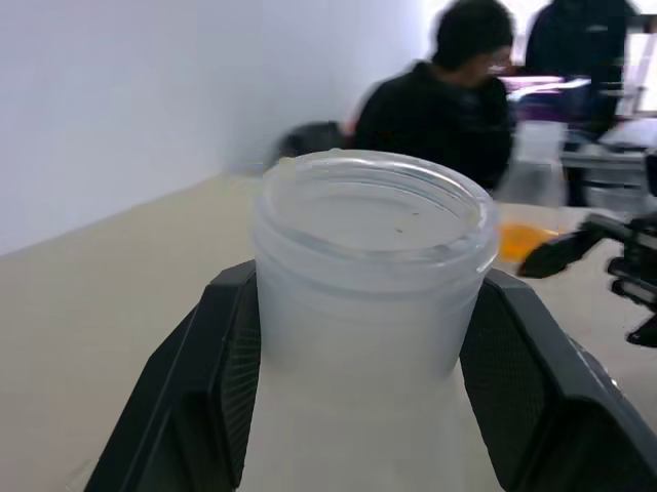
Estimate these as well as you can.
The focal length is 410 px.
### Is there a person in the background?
Yes, a person with dark hair is in the background.

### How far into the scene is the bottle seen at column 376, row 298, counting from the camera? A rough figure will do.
3 inches.

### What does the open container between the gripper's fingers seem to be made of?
Translucent plastic

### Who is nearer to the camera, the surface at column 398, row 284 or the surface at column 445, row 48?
The surface at column 398, row 284.

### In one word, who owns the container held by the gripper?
I can't tell from the photo who owns it.

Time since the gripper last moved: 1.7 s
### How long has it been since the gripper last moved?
1.7 seconds

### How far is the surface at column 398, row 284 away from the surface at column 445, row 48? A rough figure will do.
41 inches.

